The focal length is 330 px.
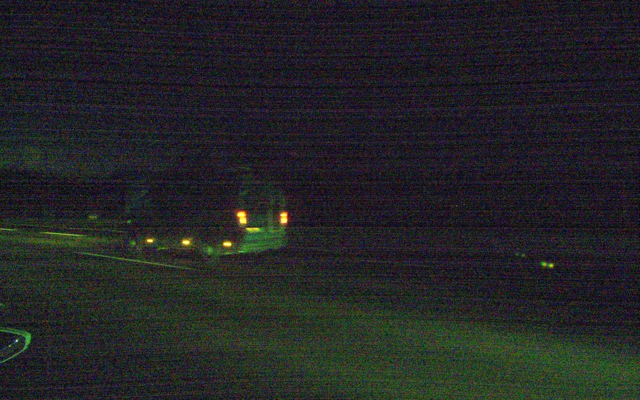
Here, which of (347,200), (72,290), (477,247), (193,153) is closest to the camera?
(72,290)

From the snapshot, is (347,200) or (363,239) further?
(347,200)

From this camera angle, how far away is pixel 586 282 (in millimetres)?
7162

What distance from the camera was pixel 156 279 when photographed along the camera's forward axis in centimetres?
716

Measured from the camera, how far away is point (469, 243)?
40.8ft

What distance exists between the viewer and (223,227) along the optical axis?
29.8ft

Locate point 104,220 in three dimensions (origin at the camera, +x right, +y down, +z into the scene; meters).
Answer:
(-19.34, 1.20, 29.32)

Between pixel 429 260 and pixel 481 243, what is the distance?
146 inches

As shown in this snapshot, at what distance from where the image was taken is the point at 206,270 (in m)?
8.23

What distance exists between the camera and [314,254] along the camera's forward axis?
11.8 metres

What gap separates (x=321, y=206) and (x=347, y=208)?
5.52 feet

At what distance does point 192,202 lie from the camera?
9.99m

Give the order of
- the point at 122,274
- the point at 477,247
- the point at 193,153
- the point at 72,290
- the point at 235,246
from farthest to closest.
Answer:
1. the point at 193,153
2. the point at 477,247
3. the point at 235,246
4. the point at 122,274
5. the point at 72,290

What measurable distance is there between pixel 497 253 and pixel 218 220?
9.57 meters

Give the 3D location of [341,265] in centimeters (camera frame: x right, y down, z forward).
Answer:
(61, 162, 926)

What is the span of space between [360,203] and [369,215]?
57.4 inches

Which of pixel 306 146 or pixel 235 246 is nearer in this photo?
pixel 235 246

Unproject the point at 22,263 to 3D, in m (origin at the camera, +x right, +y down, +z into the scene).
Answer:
(-8.50, 1.56, 9.33)

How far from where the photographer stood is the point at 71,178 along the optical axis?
2273 inches

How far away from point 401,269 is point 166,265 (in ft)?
20.9

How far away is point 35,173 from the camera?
53827mm

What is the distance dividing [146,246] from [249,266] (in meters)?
4.67
